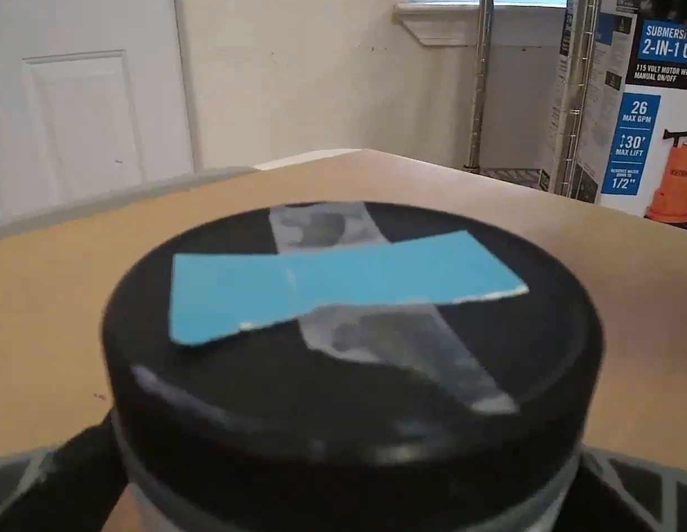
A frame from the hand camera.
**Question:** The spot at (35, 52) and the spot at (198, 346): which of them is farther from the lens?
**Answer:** spot at (35, 52)

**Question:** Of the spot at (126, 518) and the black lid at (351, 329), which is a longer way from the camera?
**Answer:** spot at (126, 518)

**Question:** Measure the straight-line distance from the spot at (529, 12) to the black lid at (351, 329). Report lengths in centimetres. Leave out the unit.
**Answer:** 100.7

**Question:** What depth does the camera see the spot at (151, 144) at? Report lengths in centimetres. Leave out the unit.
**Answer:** 110.5

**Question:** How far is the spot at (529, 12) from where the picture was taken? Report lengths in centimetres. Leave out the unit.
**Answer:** 91.3

